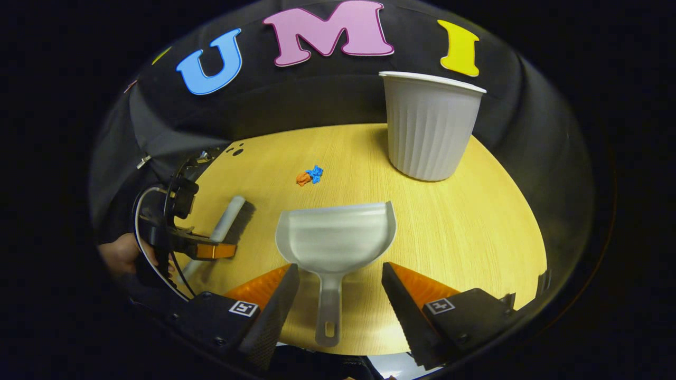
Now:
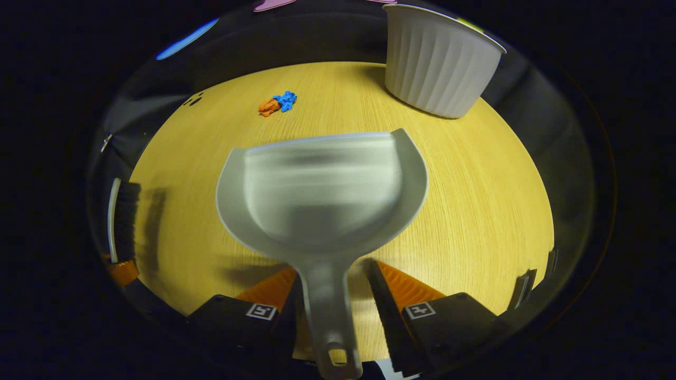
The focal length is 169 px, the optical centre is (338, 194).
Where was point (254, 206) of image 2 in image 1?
[295, 247]
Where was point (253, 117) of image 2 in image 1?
[292, 184]
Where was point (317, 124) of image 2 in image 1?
[337, 195]
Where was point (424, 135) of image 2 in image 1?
[411, 201]
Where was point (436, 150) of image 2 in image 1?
[418, 211]
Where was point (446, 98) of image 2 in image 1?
[430, 164]
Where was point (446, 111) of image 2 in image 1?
[433, 175]
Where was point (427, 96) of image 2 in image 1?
[416, 165]
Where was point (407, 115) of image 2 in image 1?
[402, 184]
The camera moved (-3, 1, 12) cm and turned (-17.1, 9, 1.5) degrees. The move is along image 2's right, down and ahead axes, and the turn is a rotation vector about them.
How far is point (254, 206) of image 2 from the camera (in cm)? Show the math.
Match in image 1: (295, 247)
Lens distortion: too large to triangulate
Estimated depth ≈ 16.5 cm
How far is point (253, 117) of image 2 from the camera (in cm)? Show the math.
Match in image 1: (292, 184)
Lens distortion: too large to triangulate
Estimated depth ≈ 23.8 cm
